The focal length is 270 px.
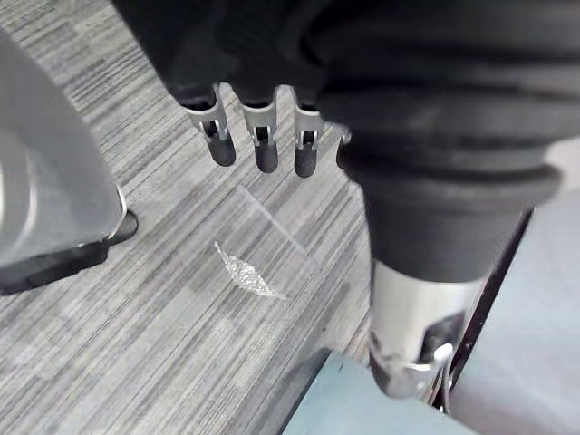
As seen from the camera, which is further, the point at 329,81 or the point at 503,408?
the point at 503,408

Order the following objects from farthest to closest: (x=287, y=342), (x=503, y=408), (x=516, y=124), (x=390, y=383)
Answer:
1. (x=503, y=408)
2. (x=287, y=342)
3. (x=390, y=383)
4. (x=516, y=124)

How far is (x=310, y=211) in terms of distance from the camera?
25.93 inches

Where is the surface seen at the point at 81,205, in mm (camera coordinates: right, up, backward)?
(-175, 16, -220)

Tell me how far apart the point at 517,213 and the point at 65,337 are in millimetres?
607

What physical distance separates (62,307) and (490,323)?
48.85 inches

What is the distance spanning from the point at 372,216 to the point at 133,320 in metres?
0.538

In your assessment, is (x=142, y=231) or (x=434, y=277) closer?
(x=434, y=277)

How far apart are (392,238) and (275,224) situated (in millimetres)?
535

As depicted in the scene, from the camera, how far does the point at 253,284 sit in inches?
23.00

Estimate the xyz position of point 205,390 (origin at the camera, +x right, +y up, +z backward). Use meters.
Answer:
(-0.181, -0.320, -0.533)

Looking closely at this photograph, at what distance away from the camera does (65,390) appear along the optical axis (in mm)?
442

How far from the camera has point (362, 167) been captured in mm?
78

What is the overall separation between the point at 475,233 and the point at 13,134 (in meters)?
0.242

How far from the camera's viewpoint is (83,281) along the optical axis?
1.507ft

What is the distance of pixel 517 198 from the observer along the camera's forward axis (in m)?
0.069

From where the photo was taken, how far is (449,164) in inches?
2.66

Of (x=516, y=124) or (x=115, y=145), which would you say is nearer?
(x=516, y=124)

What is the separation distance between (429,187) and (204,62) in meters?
0.068

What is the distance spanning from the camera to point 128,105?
49.6 cm

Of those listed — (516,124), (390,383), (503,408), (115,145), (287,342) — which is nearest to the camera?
(516,124)

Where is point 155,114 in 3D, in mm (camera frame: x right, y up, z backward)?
(-269, 209, -515)

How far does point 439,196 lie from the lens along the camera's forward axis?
0.232 ft
